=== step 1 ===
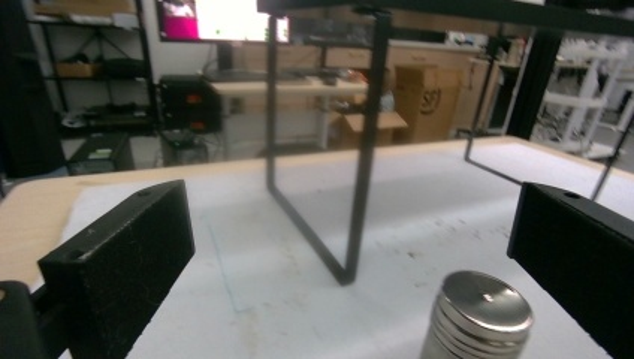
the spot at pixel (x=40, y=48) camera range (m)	2.4
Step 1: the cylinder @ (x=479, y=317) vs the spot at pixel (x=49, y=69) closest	cylinder @ (x=479, y=317)
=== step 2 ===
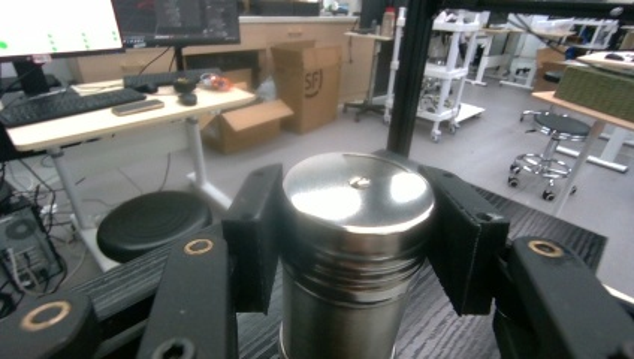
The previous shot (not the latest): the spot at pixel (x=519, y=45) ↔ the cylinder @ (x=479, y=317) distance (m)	3.0
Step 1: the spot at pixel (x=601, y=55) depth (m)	2.2
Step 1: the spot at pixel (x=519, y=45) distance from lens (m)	2.5
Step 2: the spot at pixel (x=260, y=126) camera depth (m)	2.4
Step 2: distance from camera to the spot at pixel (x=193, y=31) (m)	1.4
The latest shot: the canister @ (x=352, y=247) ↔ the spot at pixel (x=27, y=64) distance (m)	1.6
